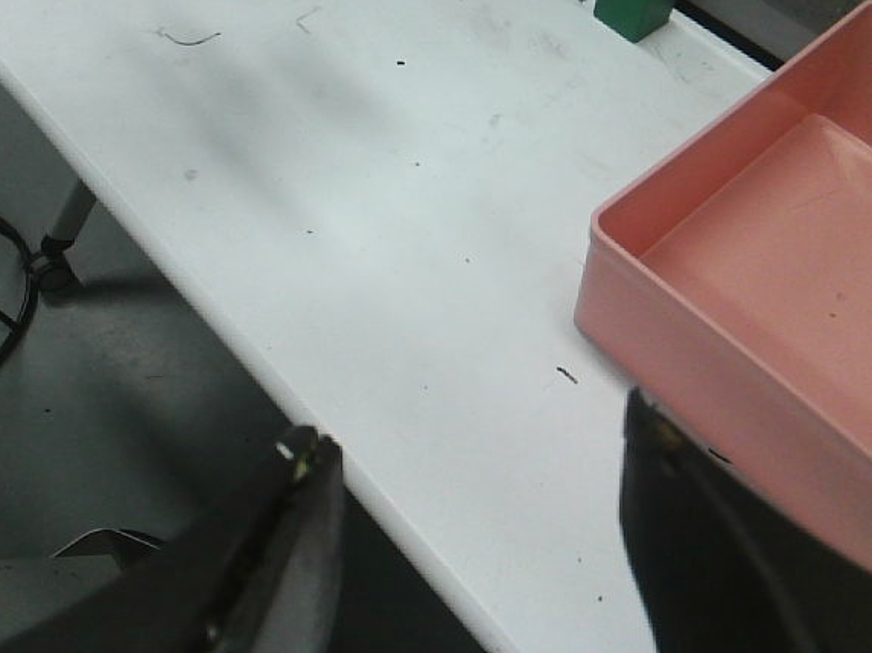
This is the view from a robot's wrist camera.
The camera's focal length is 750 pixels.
how far do I still have to push forward to be even with the pink bin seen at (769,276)
[A] 118 centimeters
[B] 21 centimeters
[C] 38 centimeters
[D] 67 centimeters
C
Do I correct left or right to get aligned with the pink bin?
[A] right
[B] left
A
